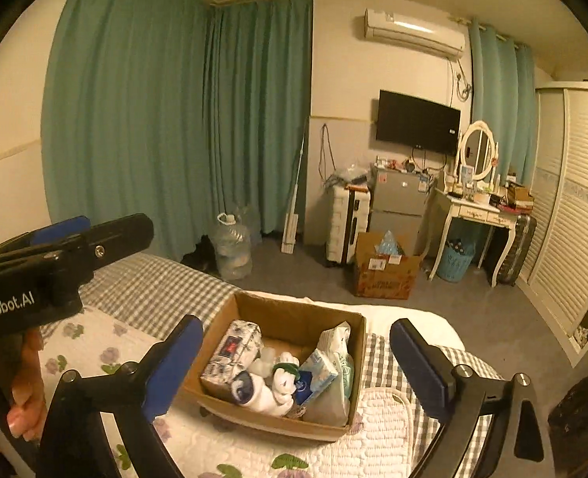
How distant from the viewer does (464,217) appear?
147.2 centimetres

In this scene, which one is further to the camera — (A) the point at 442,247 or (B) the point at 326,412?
(A) the point at 442,247

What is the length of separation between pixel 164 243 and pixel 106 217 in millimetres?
605

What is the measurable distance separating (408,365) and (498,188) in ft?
7.698

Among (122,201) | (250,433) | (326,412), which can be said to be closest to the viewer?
(326,412)

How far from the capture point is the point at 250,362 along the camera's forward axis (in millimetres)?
303

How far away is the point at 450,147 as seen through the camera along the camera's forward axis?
1.616m

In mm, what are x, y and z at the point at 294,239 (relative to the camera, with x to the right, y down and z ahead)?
(2, 0, 2132)

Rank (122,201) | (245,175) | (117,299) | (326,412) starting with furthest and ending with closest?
(245,175) → (122,201) → (117,299) → (326,412)

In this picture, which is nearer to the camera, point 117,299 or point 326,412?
point 326,412

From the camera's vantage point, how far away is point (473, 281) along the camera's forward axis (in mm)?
1692

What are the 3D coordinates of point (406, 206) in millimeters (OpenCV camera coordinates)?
(815, -247, 1622)

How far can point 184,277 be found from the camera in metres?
0.552

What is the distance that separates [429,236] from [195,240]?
2067 millimetres

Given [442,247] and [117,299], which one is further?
[442,247]

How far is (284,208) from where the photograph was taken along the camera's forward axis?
223.1 cm

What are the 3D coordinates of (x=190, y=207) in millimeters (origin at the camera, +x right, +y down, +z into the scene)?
(-872, -267, 1902)

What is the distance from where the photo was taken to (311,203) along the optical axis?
2136 millimetres

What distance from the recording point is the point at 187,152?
5.666 ft

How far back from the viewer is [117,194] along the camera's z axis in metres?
1.090

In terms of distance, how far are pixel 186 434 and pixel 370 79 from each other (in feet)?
7.326

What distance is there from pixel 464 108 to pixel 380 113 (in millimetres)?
823

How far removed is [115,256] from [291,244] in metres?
2.045
